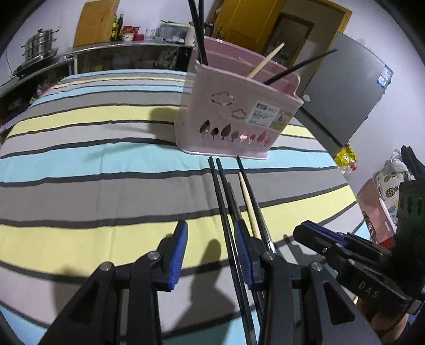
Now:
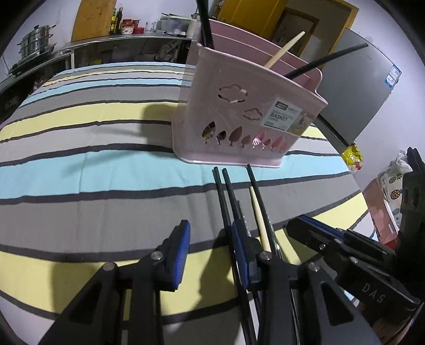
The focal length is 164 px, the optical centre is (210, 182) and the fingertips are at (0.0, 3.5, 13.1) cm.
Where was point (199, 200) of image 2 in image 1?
[197, 180]
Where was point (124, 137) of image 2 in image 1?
[136, 133]
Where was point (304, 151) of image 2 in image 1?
[290, 147]
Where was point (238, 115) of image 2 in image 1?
[227, 115]
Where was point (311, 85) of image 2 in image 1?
[291, 88]
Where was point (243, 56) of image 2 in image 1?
[230, 69]
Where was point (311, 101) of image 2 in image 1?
[288, 102]
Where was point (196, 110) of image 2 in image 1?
[194, 112]
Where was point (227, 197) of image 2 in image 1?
[220, 179]
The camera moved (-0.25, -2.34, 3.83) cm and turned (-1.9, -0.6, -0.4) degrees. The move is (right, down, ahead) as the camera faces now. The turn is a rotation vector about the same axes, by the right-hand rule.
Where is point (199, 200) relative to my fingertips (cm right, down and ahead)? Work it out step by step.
Same point in image 1: (197, 180)
Lens distortion: small
With the camera's turn undone = (197, 180) rotated by (1.9, 0.6, 0.4) degrees = (199, 174)
Disparity in y = 174 - 200 = -26 px
Pixels from centre = 174 - 182 = -8 px
Depth = (focal length × move down - pixels from centre × move ahead) / disparity = (164 × (-2.34) - (-8) × 3.83) / (-26) = (-383.76 - (-30.64)) / (-26) = -353.12 / (-26) = 13.6 cm
Right of the camera = (x - centre x) × depth / focal length = (199 - 210) × 13.6 / 164 = -0.9 cm
Down from the camera = (y - centre y) × depth / focal length = (200 - 182) × 13.6 / 164 = 1.5 cm
Offset = (right, down, depth) - fingertips = (-0.9, 1.5, 13.6) - (0.0, 3.5, 13.1) = (-0.9, -2.0, 0.5) cm
Would the fingertips close on that exact spot? maybe
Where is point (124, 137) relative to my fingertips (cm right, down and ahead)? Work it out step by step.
Same point in image 1: (136, 133)
Lens distortion: too large to triangulate
Depth by eye ≈ 15.5 cm
Right of the camera ≈ -9.4 cm
Down from the camera ≈ -4.9 cm
Offset = (right, down, depth) - fingertips = (-9.4, -4.9, 15.5) - (0.0, 3.5, 13.1) = (-9.4, -8.4, 2.4) cm
Would the fingertips close on that exact spot? no
